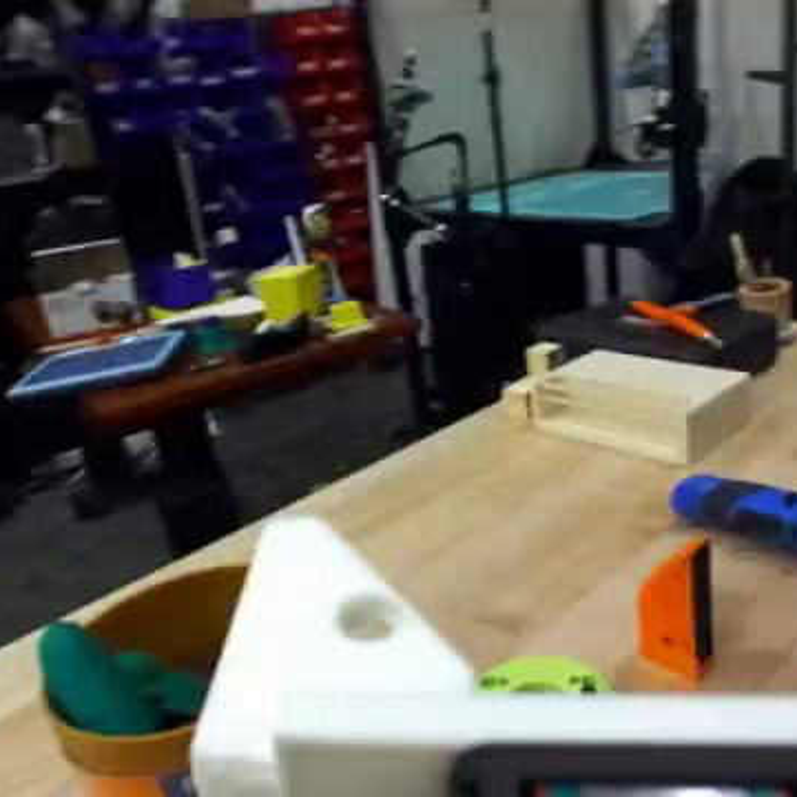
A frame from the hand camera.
What's the depth to the holder at 187,623?
A. 46.6 centimetres
B. 29.9 centimetres
A
how wide would u say the block at 678,609 is
A. 8.7 centimetres
B. 2.1 centimetres
C. 4.3 centimetres
C
How far does the holder at 187,623 sit from the block at 678,609?
A. 17.7 centimetres
B. 28.2 centimetres
B
